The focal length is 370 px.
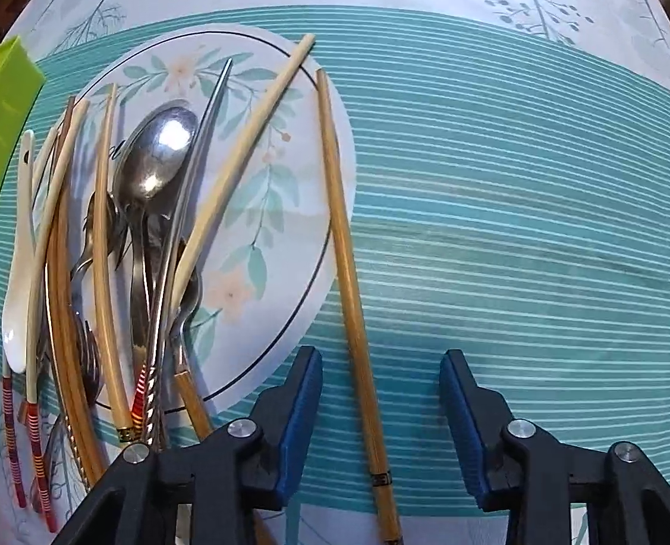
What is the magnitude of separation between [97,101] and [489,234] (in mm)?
219

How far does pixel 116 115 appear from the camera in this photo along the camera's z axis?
15.9cm

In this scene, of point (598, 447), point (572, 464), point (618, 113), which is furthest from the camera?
point (618, 113)

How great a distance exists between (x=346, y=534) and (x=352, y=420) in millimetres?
50

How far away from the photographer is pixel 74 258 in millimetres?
148

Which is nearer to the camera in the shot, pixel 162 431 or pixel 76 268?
pixel 162 431

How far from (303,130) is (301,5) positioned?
3.34 inches

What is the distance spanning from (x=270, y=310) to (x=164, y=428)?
2.57 inches

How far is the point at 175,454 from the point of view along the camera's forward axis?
7.3 cm

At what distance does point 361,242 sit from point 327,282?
0.063 ft

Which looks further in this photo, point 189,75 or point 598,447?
point 189,75

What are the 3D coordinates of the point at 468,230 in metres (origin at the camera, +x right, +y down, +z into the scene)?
(0.050, -0.016, 0.130)

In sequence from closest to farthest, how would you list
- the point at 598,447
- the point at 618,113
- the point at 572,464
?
the point at 572,464, the point at 598,447, the point at 618,113

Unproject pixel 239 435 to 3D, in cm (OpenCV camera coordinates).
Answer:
(-2.3, 3.7, 7.7)

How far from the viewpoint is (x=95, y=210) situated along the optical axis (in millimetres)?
131

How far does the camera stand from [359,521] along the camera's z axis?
11.8cm

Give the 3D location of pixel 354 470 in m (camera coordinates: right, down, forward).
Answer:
(0.006, 0.074, 0.122)

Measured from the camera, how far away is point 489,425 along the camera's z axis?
78 mm

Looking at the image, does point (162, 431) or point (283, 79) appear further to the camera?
point (283, 79)

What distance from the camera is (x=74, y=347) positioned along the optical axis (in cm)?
13.3

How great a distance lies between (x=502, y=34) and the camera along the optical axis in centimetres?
14.4

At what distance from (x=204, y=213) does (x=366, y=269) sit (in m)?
0.066

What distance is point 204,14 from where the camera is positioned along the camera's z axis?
0.542ft
